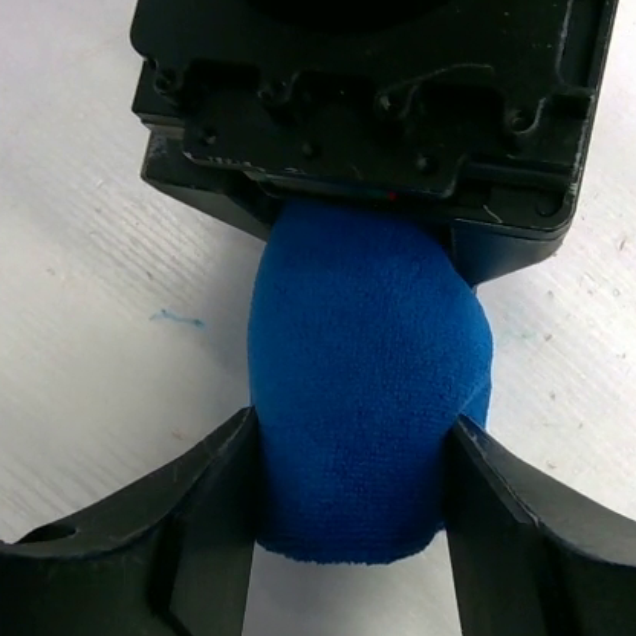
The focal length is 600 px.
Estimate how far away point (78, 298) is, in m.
0.184
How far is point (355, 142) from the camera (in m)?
0.100
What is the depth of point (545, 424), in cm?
20.5
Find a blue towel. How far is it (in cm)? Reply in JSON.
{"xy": [372, 346], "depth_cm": 12.8}
